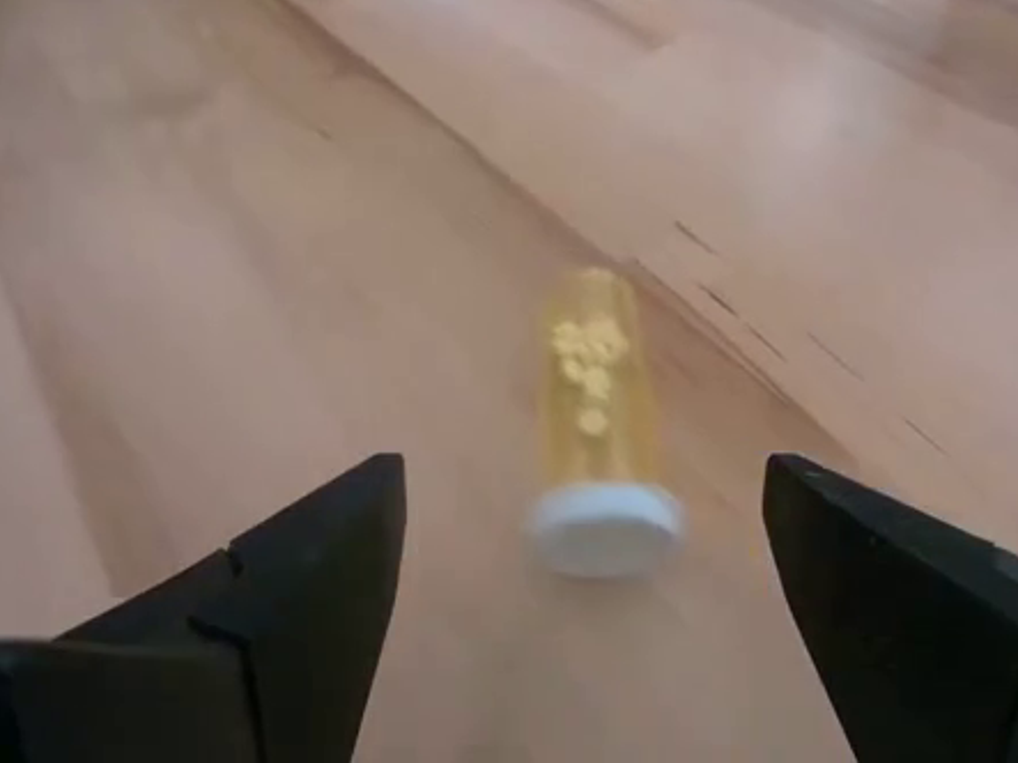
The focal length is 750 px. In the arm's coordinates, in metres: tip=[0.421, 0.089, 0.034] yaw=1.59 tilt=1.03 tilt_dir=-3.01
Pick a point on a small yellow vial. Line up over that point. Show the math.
Small yellow vial: pixel (607, 518)
Going straight down, the gripper lands at: (617, 596)
Error right in the picture ≈ 0.000 m
Error up in the picture ≈ 0.007 m
Picture right, in the arm's axes = (cos(yaw), sin(yaw)) = (cos(1.59), sin(1.59)) = (-0.019, 1.000)
Picture up, in the arm's axes = (-sin(yaw), cos(yaw)) = (-1.000, -0.019)
Move = error right · picture right + error up · picture up = 0.000 · (-0.019, 1.000) + 0.007 · (-1.000, -0.019) = (-0.007, 0.000) m
Target = tip + move = (0.421, 0.089) + (-0.007, 0.000) = (0.414, 0.089) m
Length of the move = √((-0.007)² + 0.000²) = 0.007 m
Already lined up (within 0.02 m)? 0.007 < 0.02, so yes
